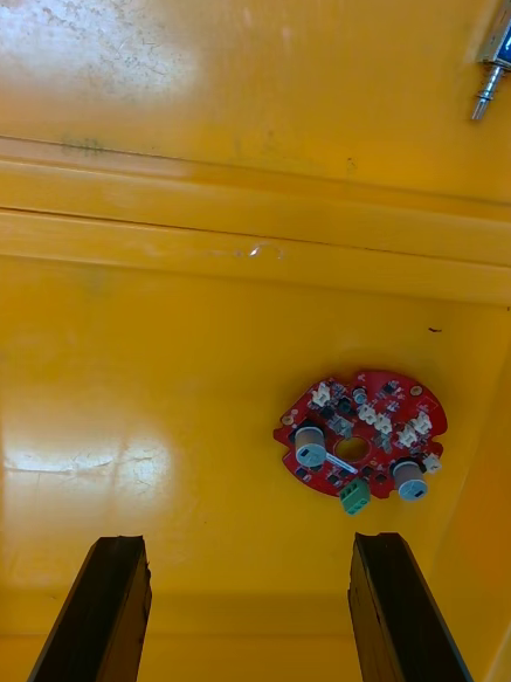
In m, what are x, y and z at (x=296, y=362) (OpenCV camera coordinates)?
(0.022, 0.011, 0.245)

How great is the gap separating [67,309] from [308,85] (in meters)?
0.152

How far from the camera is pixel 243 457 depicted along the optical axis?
0.873ft

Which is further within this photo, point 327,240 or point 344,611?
point 344,611

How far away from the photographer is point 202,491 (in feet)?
0.898

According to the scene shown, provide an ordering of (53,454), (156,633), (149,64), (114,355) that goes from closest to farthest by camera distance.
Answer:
(149,64), (114,355), (53,454), (156,633)

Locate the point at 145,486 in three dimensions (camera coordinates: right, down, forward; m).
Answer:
(-0.064, 0.085, 0.269)

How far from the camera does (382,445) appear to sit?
0.834ft

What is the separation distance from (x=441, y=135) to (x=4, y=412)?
0.259 meters

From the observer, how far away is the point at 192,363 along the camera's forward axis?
0.240m

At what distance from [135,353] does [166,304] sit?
0.032m

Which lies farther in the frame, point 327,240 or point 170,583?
point 170,583

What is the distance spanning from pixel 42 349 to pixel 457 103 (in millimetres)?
229

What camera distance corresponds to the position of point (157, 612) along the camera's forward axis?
31.0 centimetres

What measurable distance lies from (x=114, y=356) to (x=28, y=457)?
3.21 inches

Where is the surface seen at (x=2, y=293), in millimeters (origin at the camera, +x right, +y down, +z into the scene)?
(-122, -23, 219)

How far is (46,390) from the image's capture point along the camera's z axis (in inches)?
9.47

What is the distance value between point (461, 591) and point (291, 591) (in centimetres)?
10.8

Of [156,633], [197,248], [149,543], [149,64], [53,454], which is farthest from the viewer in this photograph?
[156,633]

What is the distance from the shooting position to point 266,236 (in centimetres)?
15.4

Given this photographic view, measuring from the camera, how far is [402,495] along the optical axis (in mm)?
254

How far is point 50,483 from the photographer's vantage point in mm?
264
